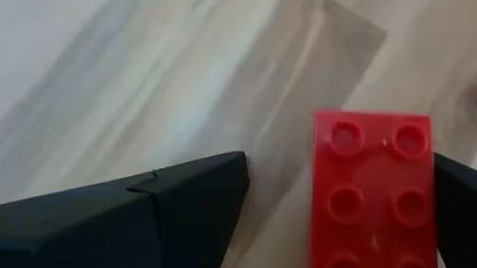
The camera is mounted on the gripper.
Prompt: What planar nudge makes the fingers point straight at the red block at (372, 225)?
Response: Right by 1.0 centimeters, down by 0.4 centimeters.

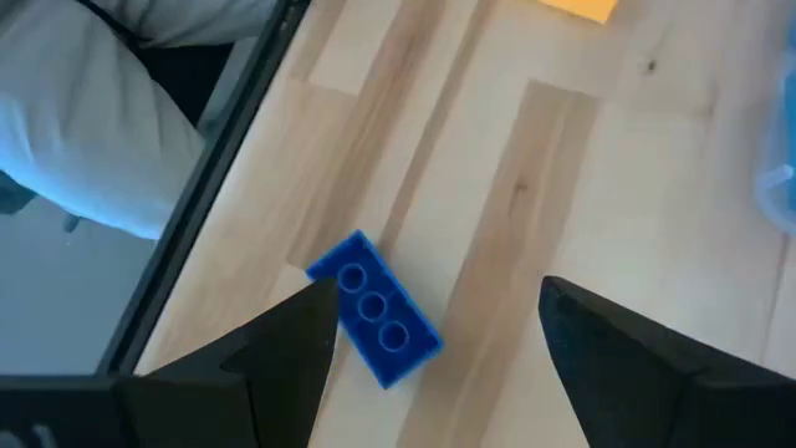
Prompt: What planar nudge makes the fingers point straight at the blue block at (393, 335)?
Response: Left by 1.4 centimeters, down by 4.7 centimeters.

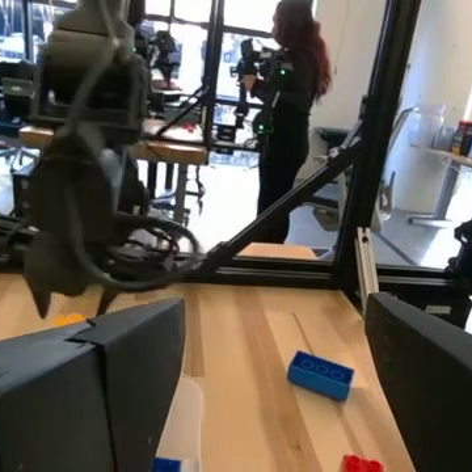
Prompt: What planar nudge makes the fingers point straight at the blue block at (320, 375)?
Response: Right by 7.7 centimeters, down by 22.9 centimeters.

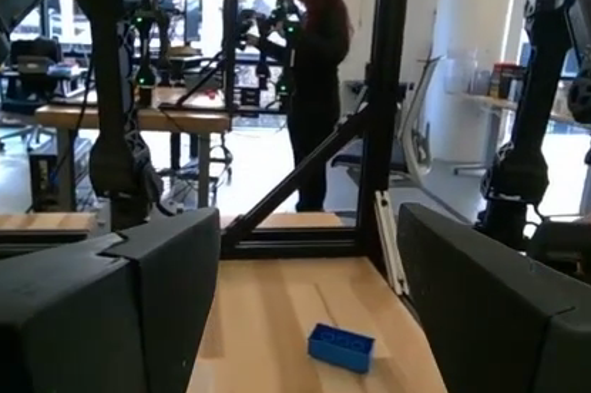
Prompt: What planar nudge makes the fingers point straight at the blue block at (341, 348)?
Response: Right by 6.7 centimeters, down by 30.4 centimeters.

